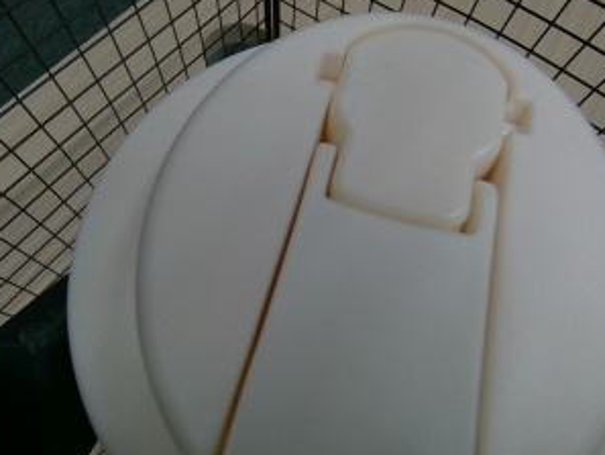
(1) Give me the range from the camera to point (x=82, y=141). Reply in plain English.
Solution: The camera is 279 mm from point (x=82, y=141).
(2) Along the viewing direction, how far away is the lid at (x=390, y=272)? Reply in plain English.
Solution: It's 56 mm away.
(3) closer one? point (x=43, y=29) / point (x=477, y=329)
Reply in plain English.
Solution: Point (x=477, y=329) sits closer.
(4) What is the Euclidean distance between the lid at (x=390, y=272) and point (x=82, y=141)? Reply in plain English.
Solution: About 274 mm.
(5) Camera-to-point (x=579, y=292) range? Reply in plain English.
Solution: 56 mm.
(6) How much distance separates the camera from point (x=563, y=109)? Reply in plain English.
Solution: Close to 69 mm.
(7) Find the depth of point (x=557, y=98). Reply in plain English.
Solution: Looks like 69 mm.
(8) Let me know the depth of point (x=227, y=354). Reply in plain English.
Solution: The depth is 54 mm.
